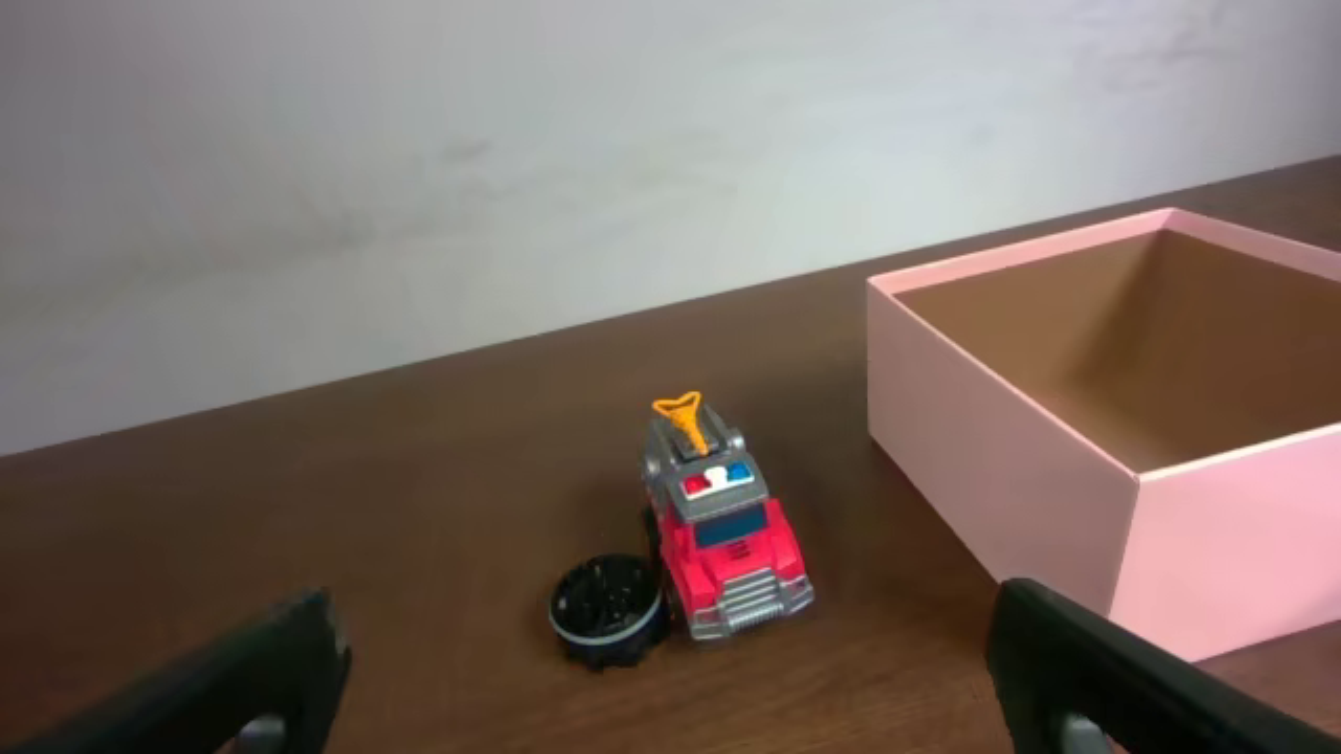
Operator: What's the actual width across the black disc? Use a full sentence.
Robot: For the black disc, the width is 52 mm.
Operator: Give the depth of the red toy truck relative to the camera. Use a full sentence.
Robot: The estimated depth of the red toy truck from the camera is 286 mm.
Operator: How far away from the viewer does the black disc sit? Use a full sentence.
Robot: By my estimate, the black disc is 303 mm from the camera.
